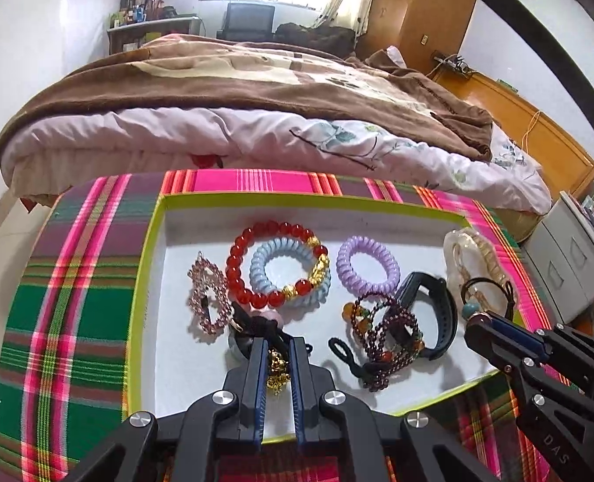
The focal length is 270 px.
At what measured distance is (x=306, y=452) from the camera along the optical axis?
6.0 centimetres

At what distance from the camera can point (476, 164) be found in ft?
2.277

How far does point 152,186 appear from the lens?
0.721 feet

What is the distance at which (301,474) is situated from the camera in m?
0.098

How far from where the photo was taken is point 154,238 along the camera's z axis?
15.0 cm

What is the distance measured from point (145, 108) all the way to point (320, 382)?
22.54 inches

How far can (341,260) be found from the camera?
0.194 meters

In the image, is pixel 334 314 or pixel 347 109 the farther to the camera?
pixel 347 109

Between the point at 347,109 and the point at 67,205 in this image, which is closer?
the point at 67,205

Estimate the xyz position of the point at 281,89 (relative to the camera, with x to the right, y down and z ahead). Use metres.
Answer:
(-0.034, -0.399, 0.626)

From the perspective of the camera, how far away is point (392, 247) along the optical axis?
0.226 m

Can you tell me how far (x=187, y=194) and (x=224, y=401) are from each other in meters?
0.142

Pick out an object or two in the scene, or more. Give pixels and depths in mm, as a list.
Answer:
- pink-and-green plaid cloth (65, 319): 120 mm

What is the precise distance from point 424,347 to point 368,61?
6.854 feet

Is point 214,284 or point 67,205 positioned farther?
point 67,205

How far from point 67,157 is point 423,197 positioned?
62.7 cm

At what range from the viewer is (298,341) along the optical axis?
11.3 centimetres

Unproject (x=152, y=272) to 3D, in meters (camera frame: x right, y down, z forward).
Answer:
(-0.085, 0.017, 0.141)
